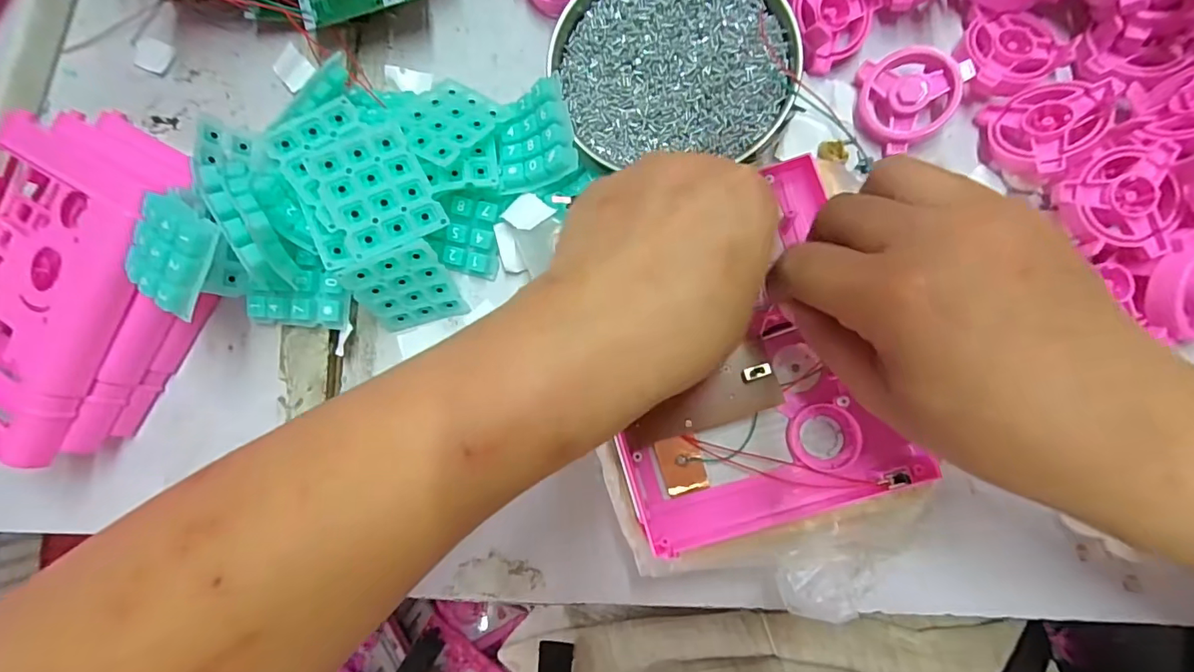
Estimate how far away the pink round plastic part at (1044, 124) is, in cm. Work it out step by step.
Endpoints: (981, 153), (1124, 87)
Physical span ≈ 8.3 cm
Span in pixels = √((1124 − 981)² + (153 − 87)²) = 157 px
Focal length ≈ 510 px
Distance = focal length × physical span / span in pixels = 510 × 8.3 / 157 = 27.0 cm
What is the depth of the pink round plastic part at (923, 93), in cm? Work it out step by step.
Endpoints: (855, 75), (975, 75)
Physical span ≈ 6.6 cm
Span in pixels = 975 − 855 = 120 px
Distance = focal length × physical span / span in pixels = 510 × 6.6 / 120 = 28.1 cm
